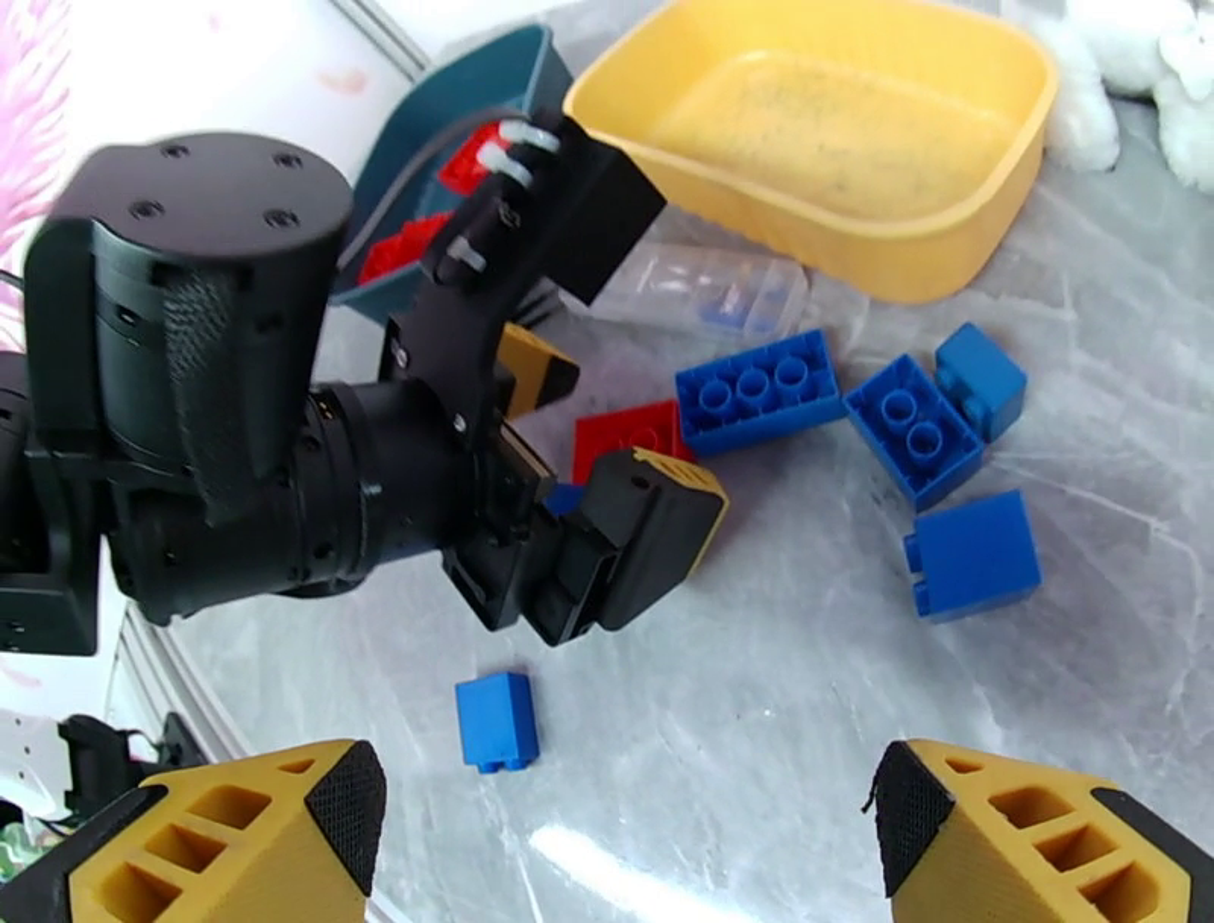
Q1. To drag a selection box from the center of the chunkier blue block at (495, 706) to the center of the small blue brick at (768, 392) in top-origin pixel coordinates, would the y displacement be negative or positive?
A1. negative

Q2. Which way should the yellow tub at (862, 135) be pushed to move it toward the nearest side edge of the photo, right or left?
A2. right

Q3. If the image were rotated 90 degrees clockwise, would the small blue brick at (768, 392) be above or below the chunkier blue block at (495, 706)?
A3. below

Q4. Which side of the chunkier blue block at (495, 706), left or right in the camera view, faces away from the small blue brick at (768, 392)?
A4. left

